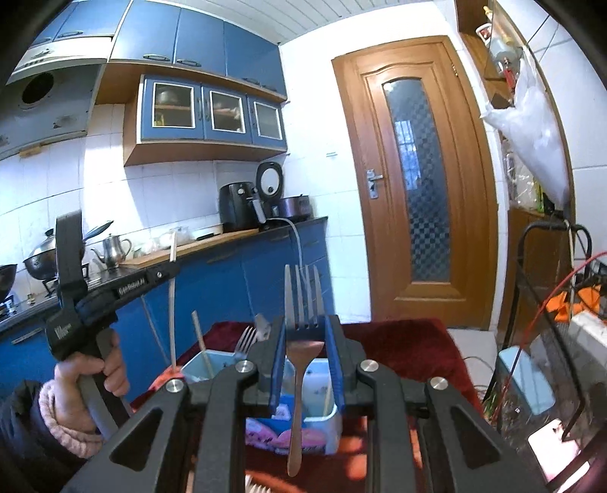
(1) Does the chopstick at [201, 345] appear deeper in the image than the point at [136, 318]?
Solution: No
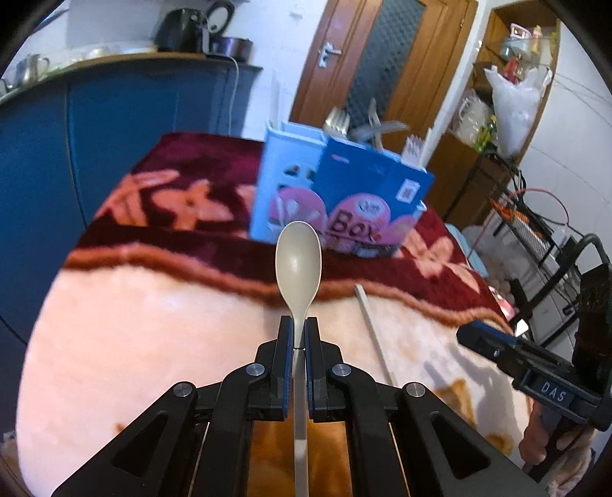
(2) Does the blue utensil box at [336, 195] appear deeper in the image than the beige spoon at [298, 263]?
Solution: Yes
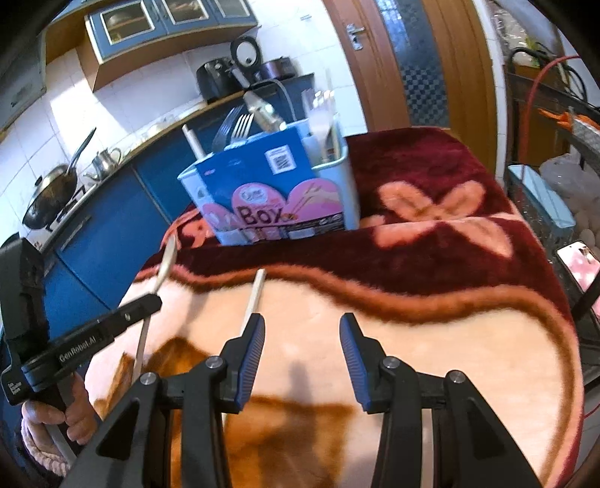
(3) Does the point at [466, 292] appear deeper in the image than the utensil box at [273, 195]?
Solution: No
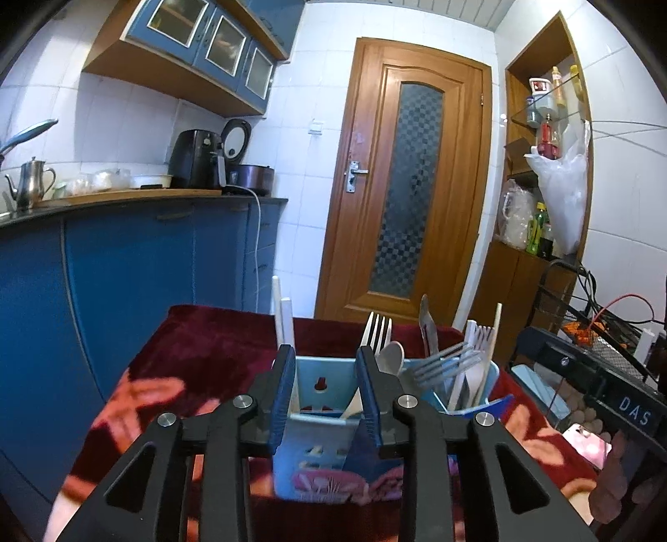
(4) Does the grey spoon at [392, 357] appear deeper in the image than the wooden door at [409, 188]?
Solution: No
